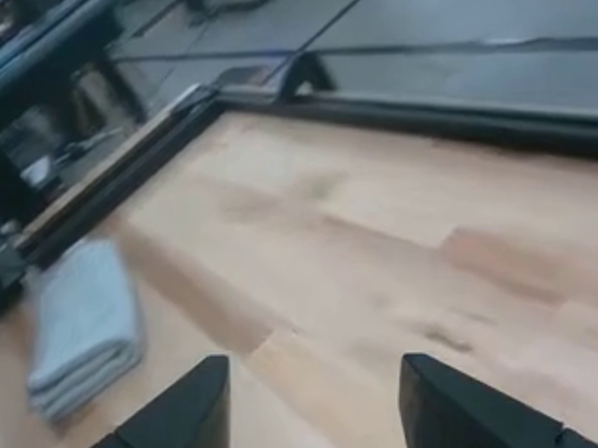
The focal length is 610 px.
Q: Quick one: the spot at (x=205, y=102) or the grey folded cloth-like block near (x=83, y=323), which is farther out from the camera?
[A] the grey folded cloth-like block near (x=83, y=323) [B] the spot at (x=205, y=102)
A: B
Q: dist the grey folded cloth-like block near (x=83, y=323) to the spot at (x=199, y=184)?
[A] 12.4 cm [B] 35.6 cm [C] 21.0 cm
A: C
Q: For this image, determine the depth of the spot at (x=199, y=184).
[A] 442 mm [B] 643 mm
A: B
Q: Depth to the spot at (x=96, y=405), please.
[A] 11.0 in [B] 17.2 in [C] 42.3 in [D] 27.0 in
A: B
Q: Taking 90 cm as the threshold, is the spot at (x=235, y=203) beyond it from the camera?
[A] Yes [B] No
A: B
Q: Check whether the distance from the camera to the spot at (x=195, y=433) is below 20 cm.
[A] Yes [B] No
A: A
